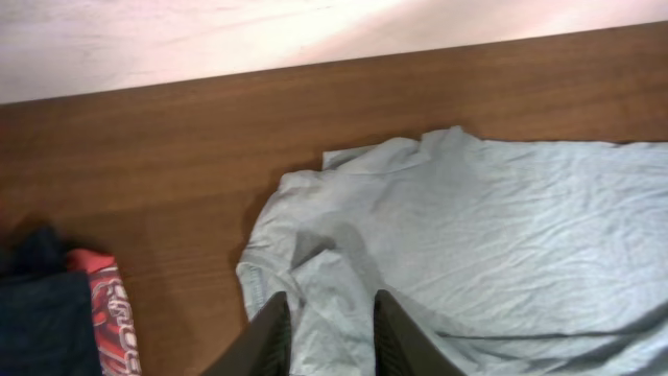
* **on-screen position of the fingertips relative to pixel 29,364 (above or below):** above
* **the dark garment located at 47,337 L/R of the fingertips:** left
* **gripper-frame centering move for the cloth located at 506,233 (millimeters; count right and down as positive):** [+204, +152]
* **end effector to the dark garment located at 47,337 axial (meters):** 0.12
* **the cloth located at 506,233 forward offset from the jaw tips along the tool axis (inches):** 10
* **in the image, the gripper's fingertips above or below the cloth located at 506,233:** below
